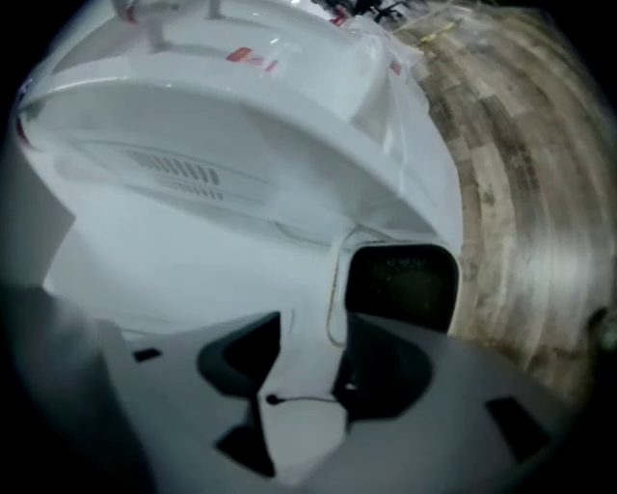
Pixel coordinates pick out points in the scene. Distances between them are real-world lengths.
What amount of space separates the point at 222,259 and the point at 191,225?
0.096 metres

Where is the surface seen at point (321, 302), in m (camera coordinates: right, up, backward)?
(0.028, -0.153, -0.362)

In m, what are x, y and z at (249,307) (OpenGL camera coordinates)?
(-0.135, -0.140, -0.291)

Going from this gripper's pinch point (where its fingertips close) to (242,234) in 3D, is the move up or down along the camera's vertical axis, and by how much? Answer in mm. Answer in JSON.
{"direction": "up", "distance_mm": 72}

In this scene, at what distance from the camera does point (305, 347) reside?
34.2cm

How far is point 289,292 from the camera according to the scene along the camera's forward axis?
0.331 meters

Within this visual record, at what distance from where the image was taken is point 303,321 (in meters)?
0.343

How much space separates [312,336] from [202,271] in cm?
31.2

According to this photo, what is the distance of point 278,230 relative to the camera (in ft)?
1.072

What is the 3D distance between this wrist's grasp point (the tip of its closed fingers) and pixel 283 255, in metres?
0.232

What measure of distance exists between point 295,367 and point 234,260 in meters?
0.327

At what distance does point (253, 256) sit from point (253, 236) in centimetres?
4.2

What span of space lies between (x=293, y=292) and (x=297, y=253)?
0.095 meters

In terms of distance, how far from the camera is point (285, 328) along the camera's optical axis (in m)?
0.322

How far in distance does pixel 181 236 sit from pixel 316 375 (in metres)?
0.515

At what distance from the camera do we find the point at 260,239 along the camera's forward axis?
0.309 meters

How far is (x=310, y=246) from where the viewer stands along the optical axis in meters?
0.359

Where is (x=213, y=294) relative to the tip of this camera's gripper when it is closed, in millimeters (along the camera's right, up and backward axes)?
(-196, -53, -156)

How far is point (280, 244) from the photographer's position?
327 millimetres

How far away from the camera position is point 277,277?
1.052 feet

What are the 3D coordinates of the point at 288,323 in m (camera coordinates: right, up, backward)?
(-0.053, -0.194, -0.326)
